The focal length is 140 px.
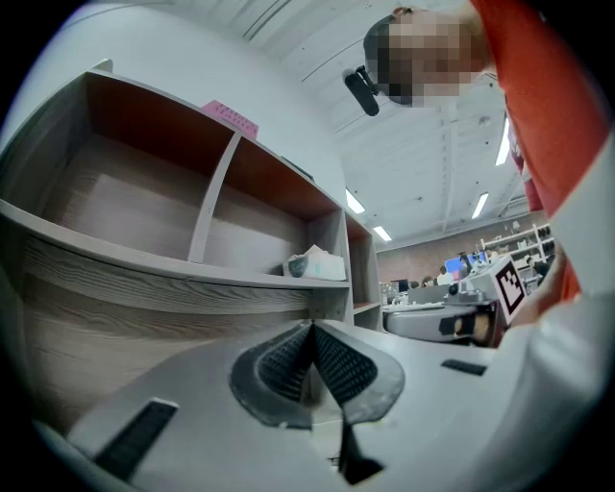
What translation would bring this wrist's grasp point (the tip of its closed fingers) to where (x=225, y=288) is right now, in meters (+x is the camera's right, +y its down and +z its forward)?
(-0.153, 0.021, 0.118)

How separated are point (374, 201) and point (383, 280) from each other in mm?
2576

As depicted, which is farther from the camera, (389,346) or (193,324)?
(193,324)

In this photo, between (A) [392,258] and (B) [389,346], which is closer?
(B) [389,346]

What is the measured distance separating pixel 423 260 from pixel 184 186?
5.107m

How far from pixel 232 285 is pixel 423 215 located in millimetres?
4289

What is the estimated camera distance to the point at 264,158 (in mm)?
228

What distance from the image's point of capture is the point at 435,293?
1597 millimetres

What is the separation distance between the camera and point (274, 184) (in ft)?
0.973

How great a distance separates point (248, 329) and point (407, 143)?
8.313ft

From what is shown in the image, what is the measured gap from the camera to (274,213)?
375 mm

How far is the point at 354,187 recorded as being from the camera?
247.6cm

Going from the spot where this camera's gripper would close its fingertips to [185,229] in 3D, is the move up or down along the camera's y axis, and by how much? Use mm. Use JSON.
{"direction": "up", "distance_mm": 83}

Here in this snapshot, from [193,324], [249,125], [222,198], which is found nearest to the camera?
[193,324]

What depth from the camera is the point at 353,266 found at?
593 mm

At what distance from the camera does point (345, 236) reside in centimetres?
36.6

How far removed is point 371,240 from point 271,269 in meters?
0.428

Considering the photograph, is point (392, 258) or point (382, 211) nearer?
point (382, 211)

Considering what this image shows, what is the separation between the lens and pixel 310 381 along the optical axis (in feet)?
1.054

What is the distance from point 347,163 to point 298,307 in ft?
7.395

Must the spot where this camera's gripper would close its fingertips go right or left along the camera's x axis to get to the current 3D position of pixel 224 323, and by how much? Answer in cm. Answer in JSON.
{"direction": "left", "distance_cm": 16.2}

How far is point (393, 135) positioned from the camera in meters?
1.450

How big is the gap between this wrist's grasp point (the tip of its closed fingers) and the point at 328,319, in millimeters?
270

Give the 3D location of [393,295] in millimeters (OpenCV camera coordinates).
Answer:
(1454, 841, 2190)

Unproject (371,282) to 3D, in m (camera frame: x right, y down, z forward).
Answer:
(0.247, 0.144, 0.530)

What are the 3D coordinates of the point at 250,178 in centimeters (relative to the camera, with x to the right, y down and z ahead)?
(-12.0, -14.2, 27.2)

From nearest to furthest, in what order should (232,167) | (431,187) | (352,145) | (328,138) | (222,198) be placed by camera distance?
1. (232,167)
2. (222,198)
3. (328,138)
4. (352,145)
5. (431,187)
